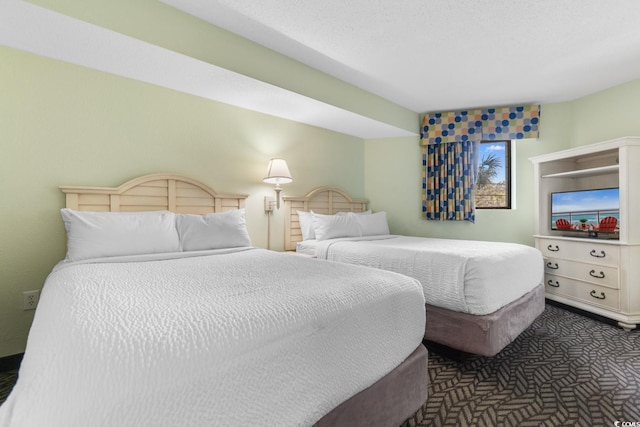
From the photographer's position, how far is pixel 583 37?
7.61 ft

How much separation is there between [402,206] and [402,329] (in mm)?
3218

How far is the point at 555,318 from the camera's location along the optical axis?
2898 mm

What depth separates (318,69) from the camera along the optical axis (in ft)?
9.50

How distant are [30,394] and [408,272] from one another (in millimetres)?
2090

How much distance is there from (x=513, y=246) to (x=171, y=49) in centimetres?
301

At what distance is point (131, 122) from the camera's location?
241 centimetres

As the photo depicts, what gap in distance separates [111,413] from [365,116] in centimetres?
331

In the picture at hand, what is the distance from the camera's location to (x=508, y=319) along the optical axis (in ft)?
6.72

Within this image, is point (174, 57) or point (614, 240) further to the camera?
point (614, 240)

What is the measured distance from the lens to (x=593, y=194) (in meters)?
3.05

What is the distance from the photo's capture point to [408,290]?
141cm

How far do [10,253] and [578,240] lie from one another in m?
4.63

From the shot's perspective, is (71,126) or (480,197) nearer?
(71,126)

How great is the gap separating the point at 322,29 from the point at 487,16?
114 cm

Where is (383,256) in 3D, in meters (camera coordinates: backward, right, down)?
(-2.52, 0.53, 0.36)

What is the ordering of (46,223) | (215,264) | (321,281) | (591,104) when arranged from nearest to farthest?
(321,281), (215,264), (46,223), (591,104)

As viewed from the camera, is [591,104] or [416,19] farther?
[591,104]

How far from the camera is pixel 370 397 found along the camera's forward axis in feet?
3.73

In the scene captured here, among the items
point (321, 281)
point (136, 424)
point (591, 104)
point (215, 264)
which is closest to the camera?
point (136, 424)

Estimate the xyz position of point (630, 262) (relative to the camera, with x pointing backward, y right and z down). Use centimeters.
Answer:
(-266, 272, 43)

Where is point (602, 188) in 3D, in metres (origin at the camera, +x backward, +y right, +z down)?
(-3.13, 2.90, -0.26)

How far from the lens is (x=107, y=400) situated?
0.61 metres
